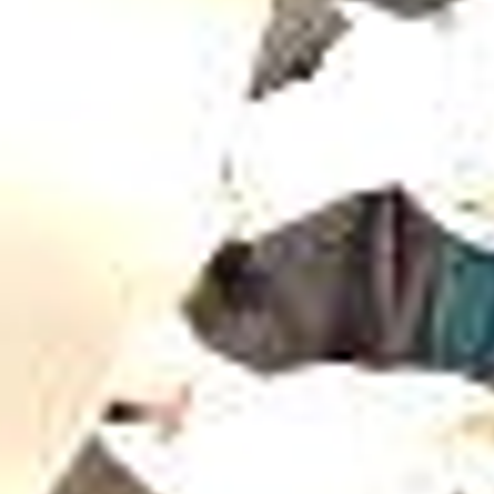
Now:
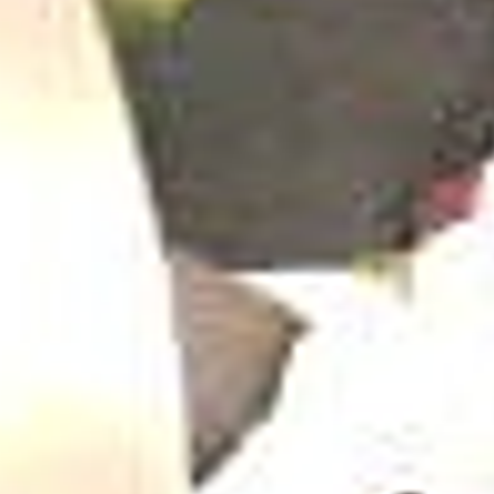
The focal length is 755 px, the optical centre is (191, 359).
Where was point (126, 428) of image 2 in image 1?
out of view
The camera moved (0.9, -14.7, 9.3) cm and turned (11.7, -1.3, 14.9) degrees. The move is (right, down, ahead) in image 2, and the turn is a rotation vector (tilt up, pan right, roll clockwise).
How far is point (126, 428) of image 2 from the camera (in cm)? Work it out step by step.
Same point in image 1: out of view, so can't triangulate
Depth ≈ 21.3 cm
